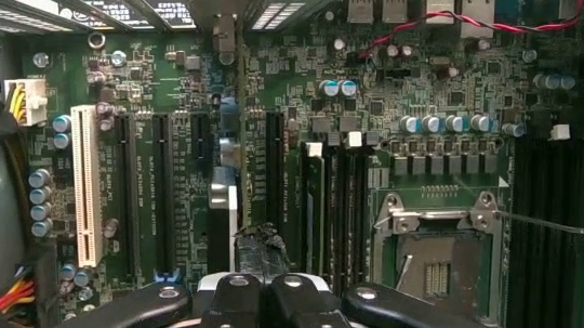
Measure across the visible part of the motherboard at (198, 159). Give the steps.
Real span: about 27.4 cm
Opposite edges: (29, 156), (512, 166)
Span in the image = sqrt((512 - 29)^2 + (166 - 156)^2) = 483 px
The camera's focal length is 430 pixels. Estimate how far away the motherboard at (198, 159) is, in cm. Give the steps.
Depth = focal length * real span / span in the image = 430 * 27.4 / 483 = 24.4 cm
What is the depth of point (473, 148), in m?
0.24
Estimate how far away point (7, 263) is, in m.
0.22
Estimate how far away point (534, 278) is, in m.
0.25
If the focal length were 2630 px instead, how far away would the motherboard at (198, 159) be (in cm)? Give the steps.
Depth = focal length * real span / span in the image = 2630 * 27.4 / 483 = 149.2 cm
